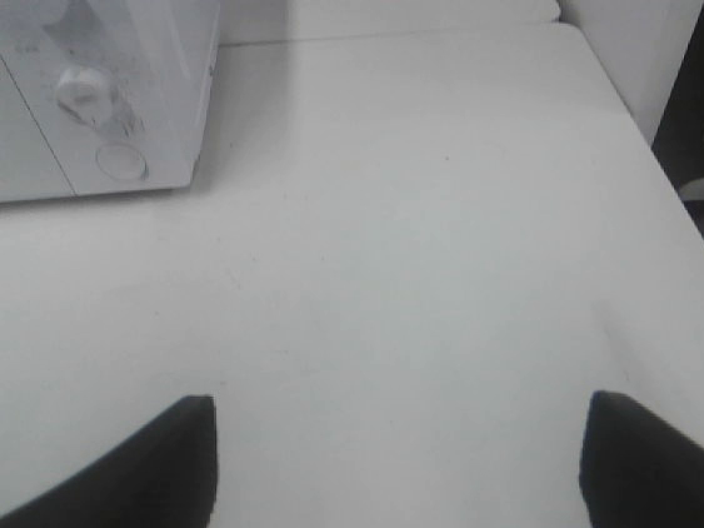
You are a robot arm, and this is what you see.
**How far forward must the end effector still travel before its fingertips draw level with the round button @ (120, 162)?**
388 mm

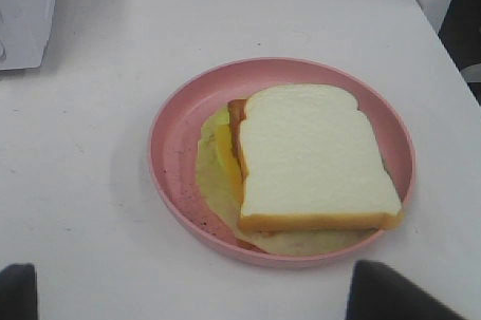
**How far forward must the end effector still travel before its fingertips draw level with the pink plate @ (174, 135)?**
339 mm

